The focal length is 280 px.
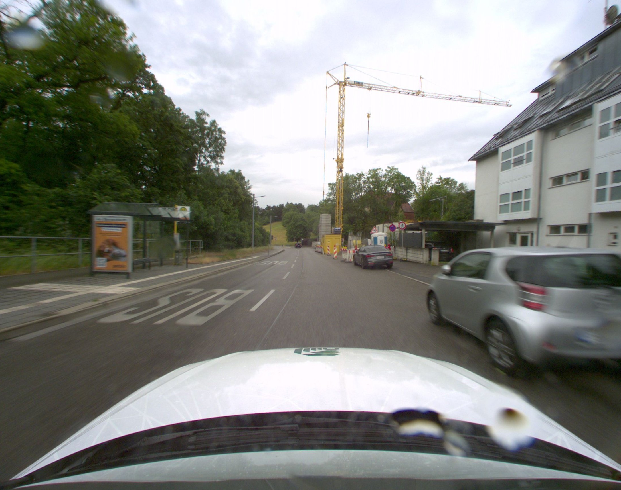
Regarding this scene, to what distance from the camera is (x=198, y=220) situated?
24.3 meters

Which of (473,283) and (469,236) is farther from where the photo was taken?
(469,236)

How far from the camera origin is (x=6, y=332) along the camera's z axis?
4.45 metres

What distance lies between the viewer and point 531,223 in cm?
1716

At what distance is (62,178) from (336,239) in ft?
100

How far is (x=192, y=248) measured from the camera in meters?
26.4

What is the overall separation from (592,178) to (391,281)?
11308 mm

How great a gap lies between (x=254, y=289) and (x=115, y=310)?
392 cm

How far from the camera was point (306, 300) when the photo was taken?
746 cm

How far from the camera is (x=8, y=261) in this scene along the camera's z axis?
32.5ft

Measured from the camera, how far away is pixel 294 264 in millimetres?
20252

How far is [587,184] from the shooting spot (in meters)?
13.7

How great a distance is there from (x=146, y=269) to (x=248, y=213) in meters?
42.8

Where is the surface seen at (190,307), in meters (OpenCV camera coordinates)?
(-2.89, 1.49, 6.70)

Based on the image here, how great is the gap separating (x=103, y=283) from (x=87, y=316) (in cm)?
353

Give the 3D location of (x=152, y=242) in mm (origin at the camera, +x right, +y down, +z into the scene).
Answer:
(-11842, -222, 20867)

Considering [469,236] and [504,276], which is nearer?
[504,276]

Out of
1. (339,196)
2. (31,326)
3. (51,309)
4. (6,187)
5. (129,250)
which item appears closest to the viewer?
(31,326)

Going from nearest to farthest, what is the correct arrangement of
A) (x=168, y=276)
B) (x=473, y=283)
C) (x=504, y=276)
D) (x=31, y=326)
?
(x=504, y=276), (x=473, y=283), (x=31, y=326), (x=168, y=276)

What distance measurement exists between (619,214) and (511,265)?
14.5m

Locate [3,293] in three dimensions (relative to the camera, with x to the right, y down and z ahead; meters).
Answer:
(-7.46, 1.16, 6.79)

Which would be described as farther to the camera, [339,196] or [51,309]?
[339,196]

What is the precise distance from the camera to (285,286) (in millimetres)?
9846
